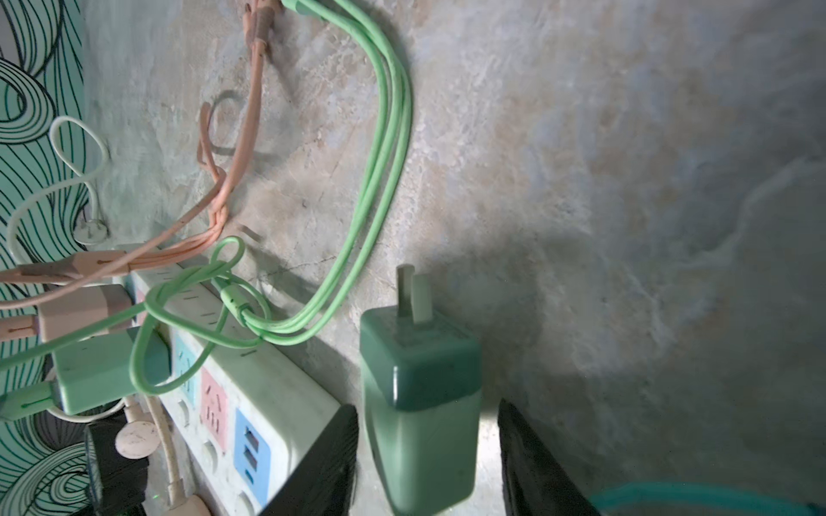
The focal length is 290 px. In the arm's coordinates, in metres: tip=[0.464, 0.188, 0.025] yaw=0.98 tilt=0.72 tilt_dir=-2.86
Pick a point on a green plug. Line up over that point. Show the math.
Green plug: at (420, 393)
Going straight down, the gripper lands at: (421, 419)
Error right in the image ≈ 0.009 m
Error up in the image ≈ 0.017 m
Image right, in the arm's axes = (cos(yaw), sin(yaw)) = (cos(0.98), sin(0.98)) = (0.557, 0.830)
Image up, in the arm's axes = (-sin(yaw), cos(yaw)) = (-0.830, 0.557)
Move = error right × image right + error up × image up = 0.009 × (0.557, 0.830) + 0.017 × (-0.830, 0.557) = (-0.009, 0.017) m
New position = tip + move = (0.464, 0.188) + (-0.009, 0.017) = (0.455, 0.205) m
Length of the move = √((-0.009)² + 0.017²) = 0.019 m
Lined up to begin with (within 0.02 m)? 0.019 < 0.02, so yes
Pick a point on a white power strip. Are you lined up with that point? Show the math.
White power strip: at (251, 384)
Going straight down, the gripper lands at: (421, 419)
Error right in the image ≈ -0.098 m
Error up in the image ≈ -0.012 m, ignoring height (the point only appears above the landing spot because of the viewpoint)
Image right, in the arm's axes = (cos(yaw), sin(yaw)) = (cos(0.98), sin(0.98)) = (0.557, 0.830)
Image up, in the arm's axes = (-sin(yaw), cos(yaw)) = (-0.830, 0.557)
Move = error right × image right + error up × image up = -0.098 × (0.557, 0.830) + (-0.012) × (-0.830, 0.557) = (-0.045, -0.088) m
New position = tip + move = (0.464, 0.188) + (-0.045, -0.088) = (0.419, 0.100) m
Length of the move = √((-0.045)² + (-0.088)²) = 0.099 m
Lined up (within 0.02 m)? 0.099 ≥ 0.02, so no
